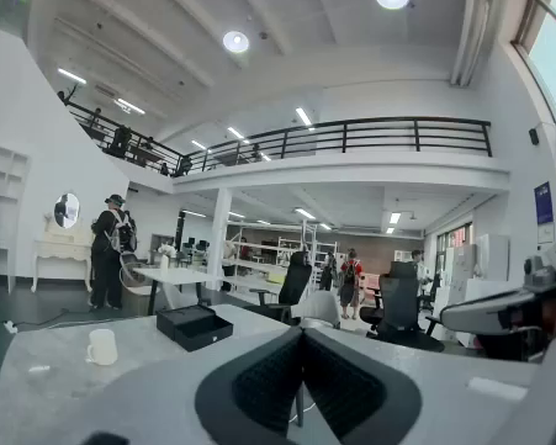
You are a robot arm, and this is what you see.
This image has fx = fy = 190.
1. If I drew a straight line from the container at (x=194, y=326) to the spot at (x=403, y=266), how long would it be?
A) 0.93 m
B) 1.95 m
B
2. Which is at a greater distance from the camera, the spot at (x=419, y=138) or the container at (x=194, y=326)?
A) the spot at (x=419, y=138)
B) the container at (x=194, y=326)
A
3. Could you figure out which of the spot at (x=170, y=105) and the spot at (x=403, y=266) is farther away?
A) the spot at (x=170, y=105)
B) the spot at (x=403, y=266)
A
